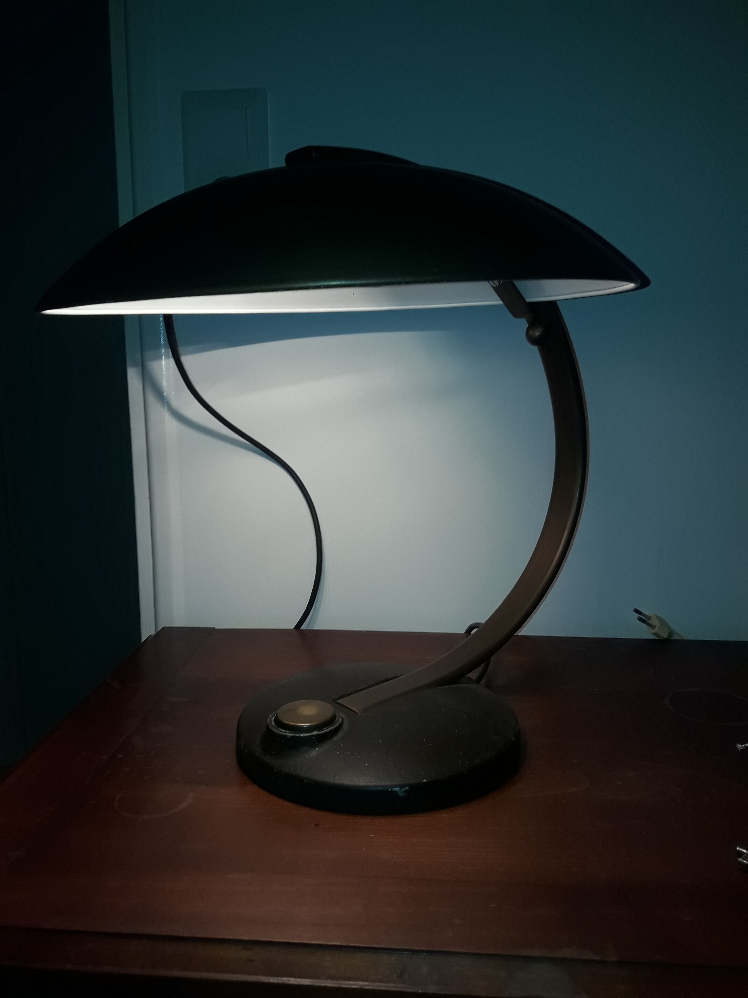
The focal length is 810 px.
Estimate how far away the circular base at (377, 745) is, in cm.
59.2
